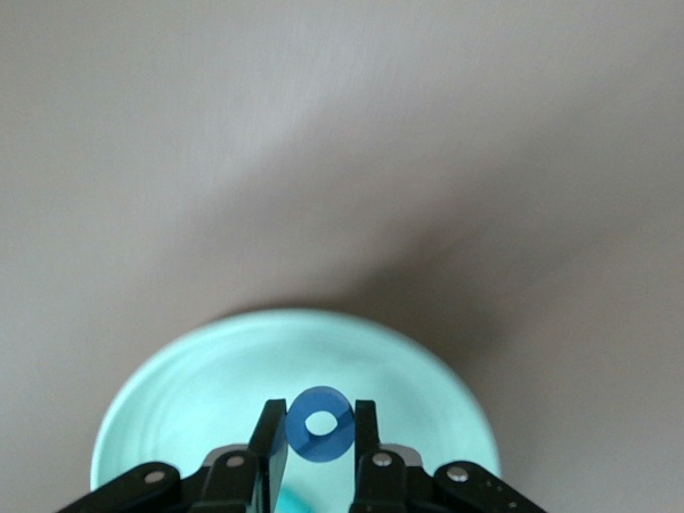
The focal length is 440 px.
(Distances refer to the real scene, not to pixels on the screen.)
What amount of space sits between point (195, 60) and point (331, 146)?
0.069m

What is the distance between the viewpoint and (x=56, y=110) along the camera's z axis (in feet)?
0.648

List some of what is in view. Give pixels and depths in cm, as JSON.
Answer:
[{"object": "green plate", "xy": [185, 391], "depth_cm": 21.7}]

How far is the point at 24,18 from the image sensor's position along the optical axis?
0.189 meters

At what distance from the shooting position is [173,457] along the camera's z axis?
228 millimetres

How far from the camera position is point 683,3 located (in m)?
0.187

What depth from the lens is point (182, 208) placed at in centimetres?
20.7

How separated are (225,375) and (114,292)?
68 millimetres

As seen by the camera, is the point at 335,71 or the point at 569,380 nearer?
the point at 335,71

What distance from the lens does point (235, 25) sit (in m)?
0.189

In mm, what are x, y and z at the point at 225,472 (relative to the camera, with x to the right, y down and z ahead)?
(-30, 55, 112)

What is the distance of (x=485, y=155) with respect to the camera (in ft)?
0.662

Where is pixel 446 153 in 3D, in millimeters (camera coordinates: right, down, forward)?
(48, -47, 201)

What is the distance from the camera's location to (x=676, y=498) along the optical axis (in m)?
0.244

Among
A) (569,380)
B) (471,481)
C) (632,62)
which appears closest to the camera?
(471,481)

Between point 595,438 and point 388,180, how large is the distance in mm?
180

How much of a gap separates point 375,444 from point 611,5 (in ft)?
0.666

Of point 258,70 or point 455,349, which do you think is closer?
point 258,70
